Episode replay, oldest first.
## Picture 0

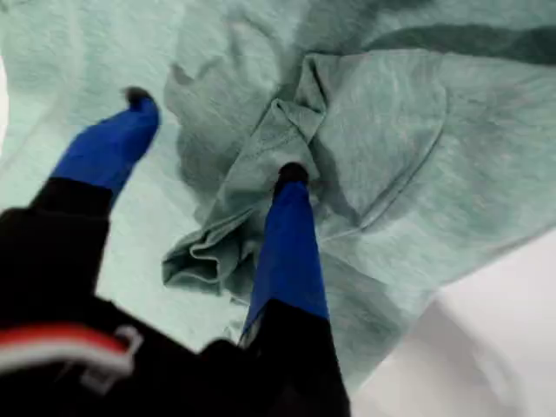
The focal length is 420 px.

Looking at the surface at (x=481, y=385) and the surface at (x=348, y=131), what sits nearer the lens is the surface at (x=348, y=131).
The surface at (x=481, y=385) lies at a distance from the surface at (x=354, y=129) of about 139 mm.
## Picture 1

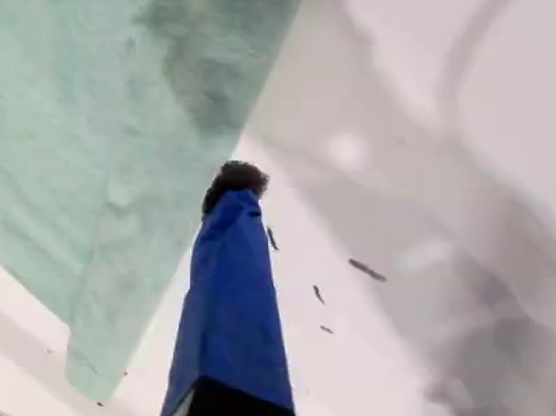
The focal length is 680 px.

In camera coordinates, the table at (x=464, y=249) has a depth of 245 mm.
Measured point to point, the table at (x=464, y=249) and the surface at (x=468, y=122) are 47 mm apart.
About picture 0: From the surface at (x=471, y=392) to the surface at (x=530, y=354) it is 35 mm.
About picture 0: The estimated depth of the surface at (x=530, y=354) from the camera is 186 mm.
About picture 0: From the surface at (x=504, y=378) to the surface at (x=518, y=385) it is 6 mm.
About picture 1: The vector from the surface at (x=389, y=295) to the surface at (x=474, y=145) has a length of 70 mm.
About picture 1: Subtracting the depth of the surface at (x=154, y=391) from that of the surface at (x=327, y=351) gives -61 mm.
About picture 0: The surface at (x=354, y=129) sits 154 mm from the camera.
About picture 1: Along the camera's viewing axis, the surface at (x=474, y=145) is 226 mm out.
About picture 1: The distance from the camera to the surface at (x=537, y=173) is 223 mm.
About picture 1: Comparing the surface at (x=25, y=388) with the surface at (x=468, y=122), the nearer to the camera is the surface at (x=468, y=122).
